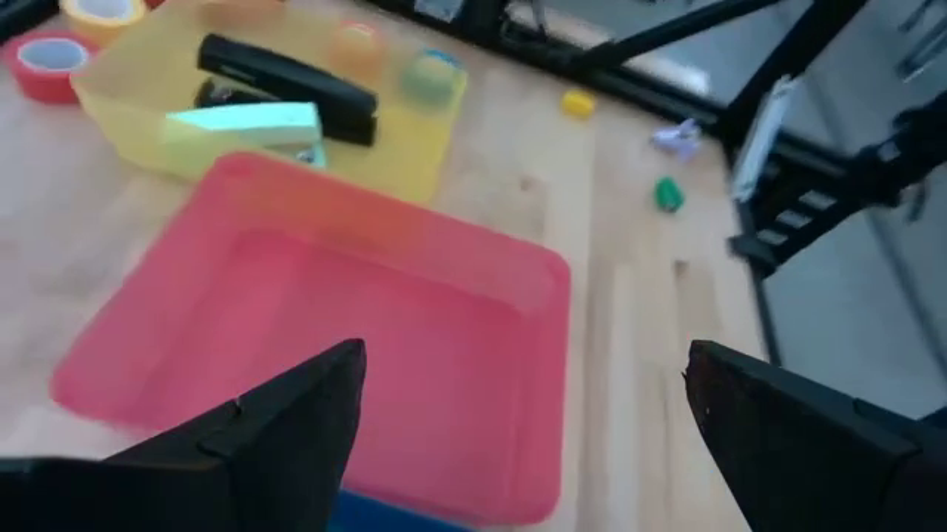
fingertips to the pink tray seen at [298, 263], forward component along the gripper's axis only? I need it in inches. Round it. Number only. 10
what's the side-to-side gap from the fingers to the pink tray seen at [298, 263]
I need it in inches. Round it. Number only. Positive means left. +6
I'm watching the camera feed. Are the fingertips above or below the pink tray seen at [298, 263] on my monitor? below
